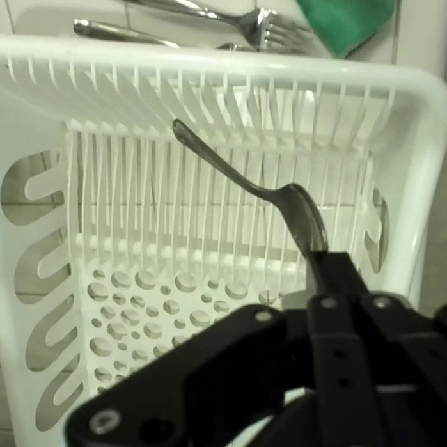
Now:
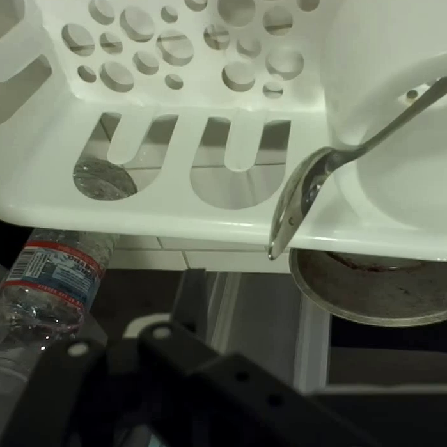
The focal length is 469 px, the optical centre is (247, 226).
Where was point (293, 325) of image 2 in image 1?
out of view
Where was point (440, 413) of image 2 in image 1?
on the gripper
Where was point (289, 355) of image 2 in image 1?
out of view
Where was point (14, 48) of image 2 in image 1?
[68, 385]
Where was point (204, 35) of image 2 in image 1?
hidden
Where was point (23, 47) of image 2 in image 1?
[73, 382]
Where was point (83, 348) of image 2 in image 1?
on the gripper
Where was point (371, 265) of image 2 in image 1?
out of view
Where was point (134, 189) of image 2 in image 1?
out of view
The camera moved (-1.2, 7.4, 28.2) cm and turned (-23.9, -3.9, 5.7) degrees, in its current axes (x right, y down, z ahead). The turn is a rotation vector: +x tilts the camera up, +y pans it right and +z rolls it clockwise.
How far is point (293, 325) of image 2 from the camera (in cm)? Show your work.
Same point in image 1: out of view, so can't triangulate
Depth ≈ 157.8 cm
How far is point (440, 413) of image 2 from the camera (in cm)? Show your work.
Same point in image 1: it moves with the camera, so can't triangulate
Depth ≈ 9.0 cm
